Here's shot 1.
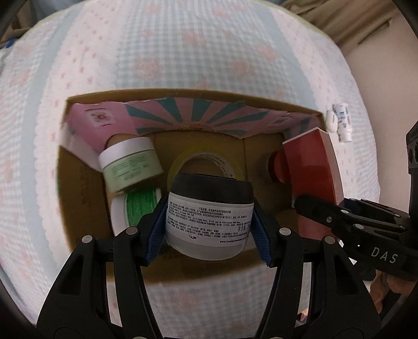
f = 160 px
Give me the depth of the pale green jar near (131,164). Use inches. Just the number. 5.6
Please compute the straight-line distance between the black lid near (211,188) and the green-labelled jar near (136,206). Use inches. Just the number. 3.9
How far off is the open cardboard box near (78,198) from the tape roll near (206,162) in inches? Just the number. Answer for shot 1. 6.7
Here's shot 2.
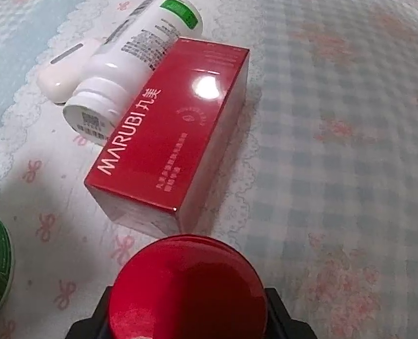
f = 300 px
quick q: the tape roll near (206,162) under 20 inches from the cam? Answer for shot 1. yes
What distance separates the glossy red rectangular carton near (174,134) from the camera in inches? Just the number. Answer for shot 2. 4.7
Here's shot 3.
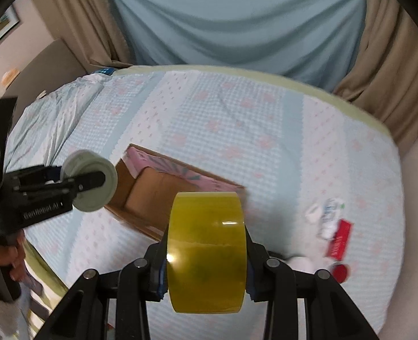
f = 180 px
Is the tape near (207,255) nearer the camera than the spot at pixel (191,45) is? yes
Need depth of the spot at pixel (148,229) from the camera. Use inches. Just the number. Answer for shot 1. 3.1
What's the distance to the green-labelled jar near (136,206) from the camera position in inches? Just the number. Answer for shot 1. 5.6
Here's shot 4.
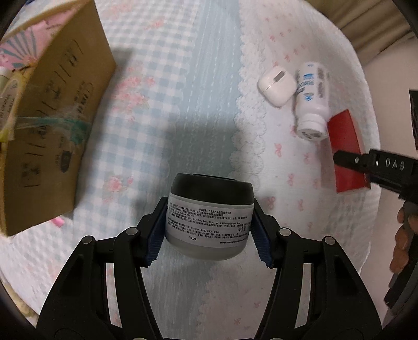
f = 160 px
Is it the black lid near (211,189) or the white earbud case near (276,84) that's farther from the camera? white earbud case
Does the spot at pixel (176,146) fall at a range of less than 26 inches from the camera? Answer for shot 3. yes
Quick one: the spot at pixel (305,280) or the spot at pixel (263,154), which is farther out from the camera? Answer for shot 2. spot at pixel (263,154)
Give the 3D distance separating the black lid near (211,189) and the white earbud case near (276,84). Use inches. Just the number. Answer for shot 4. 6.0
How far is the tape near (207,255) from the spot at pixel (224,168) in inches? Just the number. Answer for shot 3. 15.6
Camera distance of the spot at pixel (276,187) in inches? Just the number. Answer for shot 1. 9.9
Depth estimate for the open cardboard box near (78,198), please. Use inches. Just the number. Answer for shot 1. 4.7
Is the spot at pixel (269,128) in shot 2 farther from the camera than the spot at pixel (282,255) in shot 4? yes
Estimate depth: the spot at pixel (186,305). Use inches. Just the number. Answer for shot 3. 3.0
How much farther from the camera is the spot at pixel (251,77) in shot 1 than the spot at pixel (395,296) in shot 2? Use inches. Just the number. 6.0
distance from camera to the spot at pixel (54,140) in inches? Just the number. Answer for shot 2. 6.5
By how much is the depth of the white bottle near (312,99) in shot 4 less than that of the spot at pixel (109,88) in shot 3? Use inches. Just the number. 22.7
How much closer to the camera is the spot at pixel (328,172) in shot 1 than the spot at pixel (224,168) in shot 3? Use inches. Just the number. 14.4
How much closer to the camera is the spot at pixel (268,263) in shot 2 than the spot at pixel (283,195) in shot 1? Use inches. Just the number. 4.9
